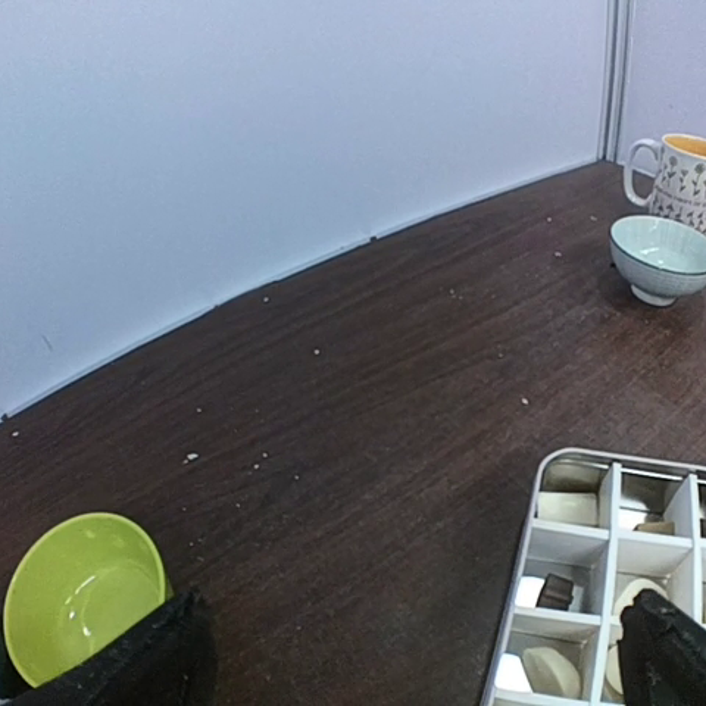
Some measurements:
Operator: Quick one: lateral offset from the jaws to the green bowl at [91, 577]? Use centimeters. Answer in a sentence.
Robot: The left-right offset of the green bowl at [91, 577] with respect to the end effector is 20.4 centimeters to the left.
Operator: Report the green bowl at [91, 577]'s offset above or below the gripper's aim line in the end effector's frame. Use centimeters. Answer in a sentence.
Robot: The TCP, moving up or down in the end effector's frame to center on the green bowl at [91, 577], needs to go 13.5 centimeters down.
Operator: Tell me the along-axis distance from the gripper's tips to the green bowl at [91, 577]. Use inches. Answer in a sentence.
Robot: Only counting the approach direction, the green bowl at [91, 577] is forward of the fingertip plane by 4.2 inches.
